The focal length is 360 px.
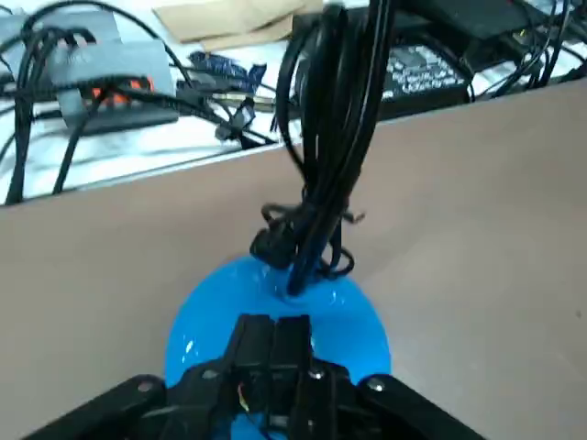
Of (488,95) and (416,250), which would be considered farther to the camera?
(488,95)

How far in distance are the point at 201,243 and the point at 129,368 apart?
94mm

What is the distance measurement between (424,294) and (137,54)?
0.307 m

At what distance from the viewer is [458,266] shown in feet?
0.938

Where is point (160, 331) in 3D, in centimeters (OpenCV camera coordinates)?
(-8.5, 6.8, 22.3)

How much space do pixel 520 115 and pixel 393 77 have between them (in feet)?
0.567

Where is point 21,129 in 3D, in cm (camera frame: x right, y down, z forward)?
(-19.4, -6.7, 24.8)

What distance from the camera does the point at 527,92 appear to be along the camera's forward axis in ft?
1.498

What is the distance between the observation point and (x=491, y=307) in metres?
0.269

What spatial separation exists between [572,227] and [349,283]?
0.795 feet

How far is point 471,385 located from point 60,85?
1.112 ft

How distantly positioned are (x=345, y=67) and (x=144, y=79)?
22.3 centimetres

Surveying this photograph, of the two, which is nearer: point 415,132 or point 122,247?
point 122,247

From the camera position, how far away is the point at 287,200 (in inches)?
11.65

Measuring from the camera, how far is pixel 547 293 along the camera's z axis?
0.284m

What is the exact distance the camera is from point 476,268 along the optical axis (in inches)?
11.34

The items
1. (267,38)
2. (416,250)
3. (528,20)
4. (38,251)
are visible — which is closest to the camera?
(38,251)

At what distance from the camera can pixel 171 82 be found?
311 millimetres

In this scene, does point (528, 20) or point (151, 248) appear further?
point (528, 20)

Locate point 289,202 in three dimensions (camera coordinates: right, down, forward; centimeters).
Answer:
(-0.6, -1.8, 29.5)

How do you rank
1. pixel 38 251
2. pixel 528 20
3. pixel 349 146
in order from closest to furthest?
pixel 349 146 → pixel 38 251 → pixel 528 20

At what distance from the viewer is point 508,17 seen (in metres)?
0.459

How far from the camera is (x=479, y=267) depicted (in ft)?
0.949
